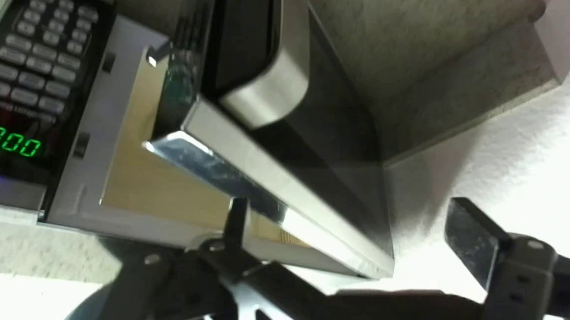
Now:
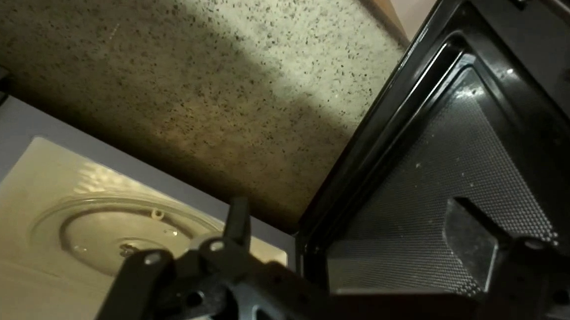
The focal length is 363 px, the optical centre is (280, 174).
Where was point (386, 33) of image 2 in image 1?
out of view
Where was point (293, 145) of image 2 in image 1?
[355, 36]
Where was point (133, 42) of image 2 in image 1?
out of view
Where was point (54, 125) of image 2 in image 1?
[154, 37]
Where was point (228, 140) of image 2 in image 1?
hidden
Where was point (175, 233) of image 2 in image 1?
hidden
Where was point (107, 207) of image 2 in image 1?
hidden
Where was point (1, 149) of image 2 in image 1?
[124, 61]
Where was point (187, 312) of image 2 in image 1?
on the gripper
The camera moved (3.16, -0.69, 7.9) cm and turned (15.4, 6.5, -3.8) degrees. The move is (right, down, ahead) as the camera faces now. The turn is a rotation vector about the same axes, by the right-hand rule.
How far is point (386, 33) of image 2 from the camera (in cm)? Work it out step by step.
Match in image 1: out of view, so can't triangulate
Depth by eye ≈ 32.2 cm
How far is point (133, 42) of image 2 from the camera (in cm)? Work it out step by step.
Match in image 1: out of view, so can't triangulate
Depth by eye ≈ 32.8 cm
